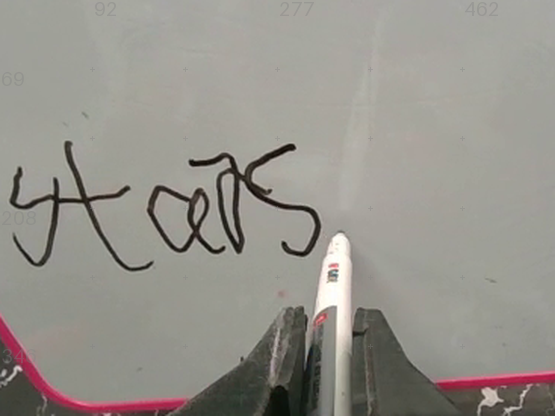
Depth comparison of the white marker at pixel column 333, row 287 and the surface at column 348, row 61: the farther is the surface at column 348, row 61.
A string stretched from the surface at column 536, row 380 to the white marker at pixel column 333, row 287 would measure 142 millimetres.
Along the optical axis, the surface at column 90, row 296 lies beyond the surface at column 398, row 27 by 84 millimetres.
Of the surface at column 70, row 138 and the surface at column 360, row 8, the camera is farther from the surface at column 70, row 138.
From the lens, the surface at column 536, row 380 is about 267 millimetres away.
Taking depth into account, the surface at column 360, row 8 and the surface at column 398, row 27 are 13 millimetres apart.
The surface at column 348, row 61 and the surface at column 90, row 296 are 149 millimetres apart.
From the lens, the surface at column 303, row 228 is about 243 millimetres away.
